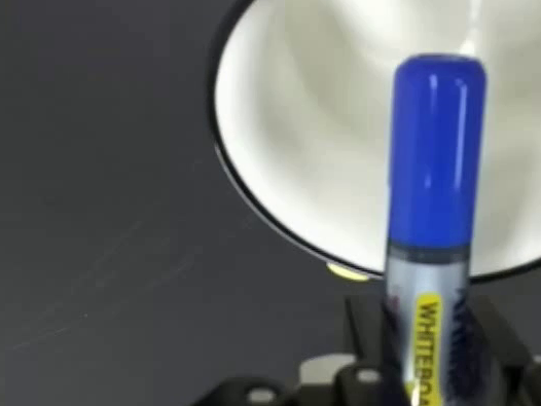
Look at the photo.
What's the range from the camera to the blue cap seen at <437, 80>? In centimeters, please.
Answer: 13.7 centimeters
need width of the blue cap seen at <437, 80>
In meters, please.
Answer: 0.017 meters
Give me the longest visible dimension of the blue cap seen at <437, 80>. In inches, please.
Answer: 1.4 inches
